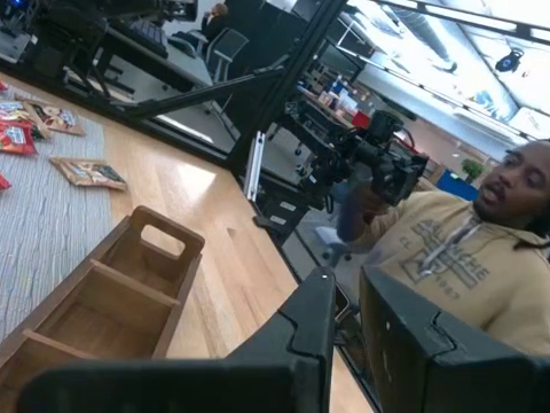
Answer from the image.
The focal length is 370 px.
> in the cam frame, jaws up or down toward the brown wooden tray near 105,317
down
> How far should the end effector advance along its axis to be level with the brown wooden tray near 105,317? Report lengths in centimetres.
14.5 cm
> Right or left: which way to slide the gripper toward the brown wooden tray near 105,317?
left
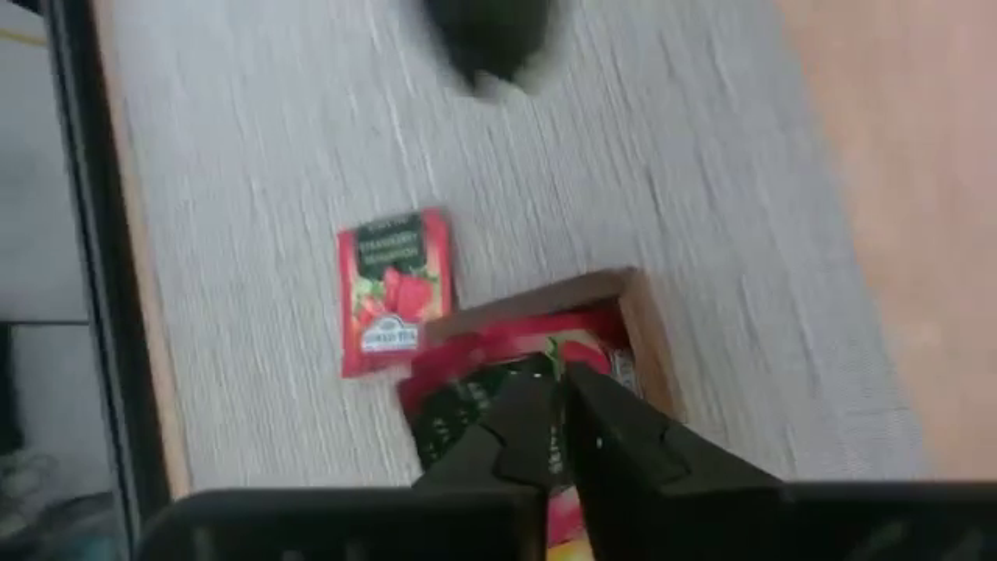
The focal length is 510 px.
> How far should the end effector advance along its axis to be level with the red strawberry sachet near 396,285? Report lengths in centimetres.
13.4 cm
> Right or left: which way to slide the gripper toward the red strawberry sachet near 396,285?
left
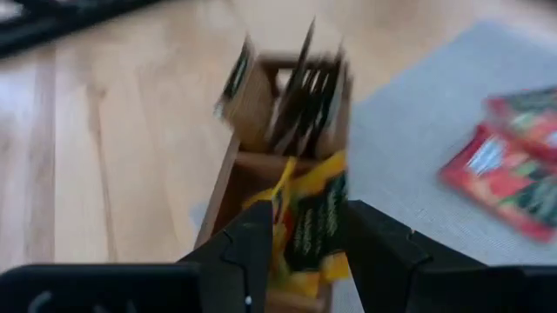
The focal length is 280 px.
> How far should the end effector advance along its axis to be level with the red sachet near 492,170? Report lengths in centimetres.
9.0 cm
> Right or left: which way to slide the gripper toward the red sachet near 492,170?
right
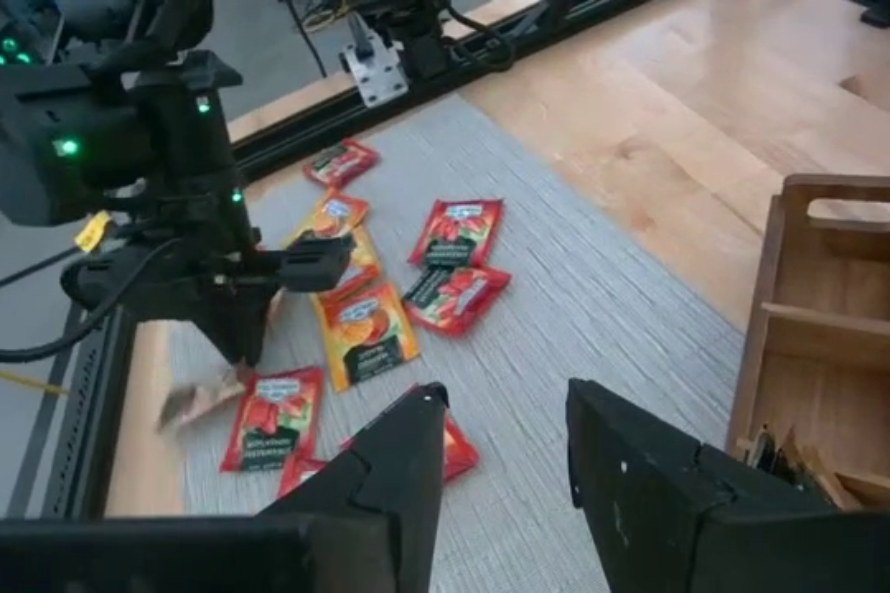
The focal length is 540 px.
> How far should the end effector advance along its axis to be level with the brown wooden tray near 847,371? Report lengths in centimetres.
14.9 cm
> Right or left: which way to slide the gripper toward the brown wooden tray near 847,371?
right
